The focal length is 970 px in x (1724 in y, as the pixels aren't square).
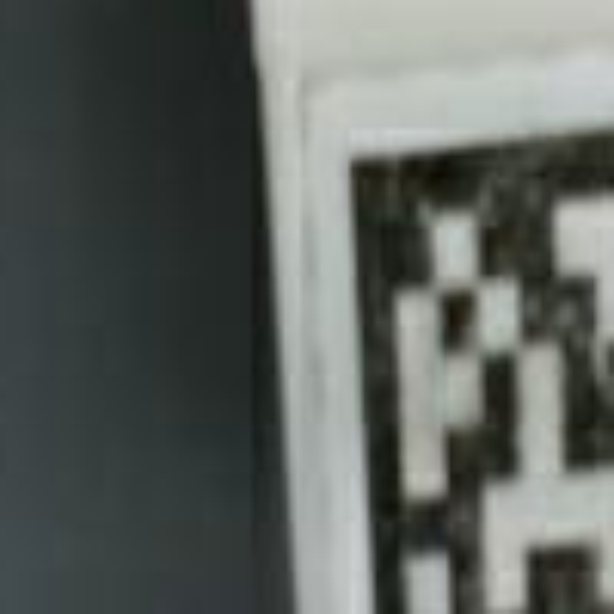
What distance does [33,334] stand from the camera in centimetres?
11.6

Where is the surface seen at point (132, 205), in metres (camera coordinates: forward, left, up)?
(0.113, 0.019, 0.006)

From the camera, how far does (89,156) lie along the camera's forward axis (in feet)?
0.368

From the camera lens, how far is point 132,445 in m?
0.117

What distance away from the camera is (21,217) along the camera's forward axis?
0.374 feet

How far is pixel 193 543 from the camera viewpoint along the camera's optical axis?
0.388 feet

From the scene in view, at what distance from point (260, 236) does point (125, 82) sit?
17mm

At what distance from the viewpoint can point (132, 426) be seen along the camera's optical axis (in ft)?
0.383

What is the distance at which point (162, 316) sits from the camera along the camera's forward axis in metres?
0.114

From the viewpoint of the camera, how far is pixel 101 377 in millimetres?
116

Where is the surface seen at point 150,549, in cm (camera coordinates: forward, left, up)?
(11.9, 1.8, -1.6)

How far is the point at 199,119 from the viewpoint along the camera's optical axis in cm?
11.0

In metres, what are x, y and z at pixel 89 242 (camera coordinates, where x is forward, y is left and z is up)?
(0.114, 0.024, 0.004)

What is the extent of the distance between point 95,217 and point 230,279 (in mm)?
15
